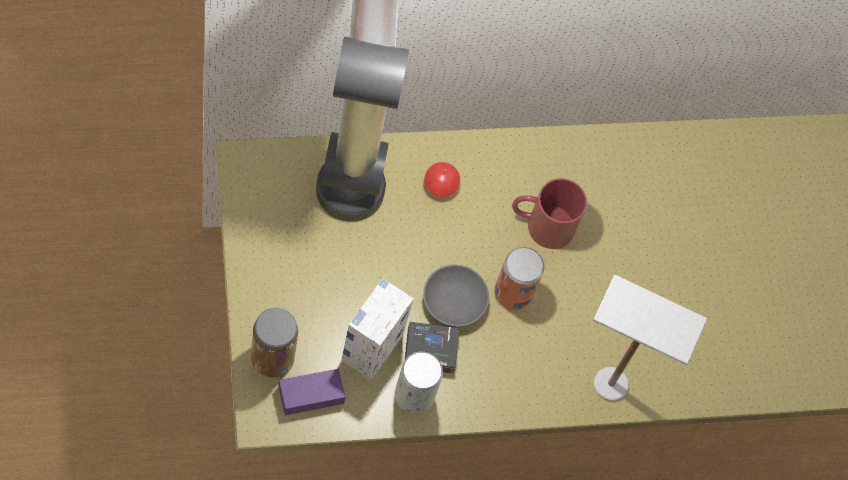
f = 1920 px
Please give distance of the can at (519,278) from the box at (376,329). Use m.
0.26 meters

The box at (376,329) is how far from the camera? Use m.
2.98 meters

Tell me if point (29,270) is nearer to the camera than 7.1 meters.
Yes

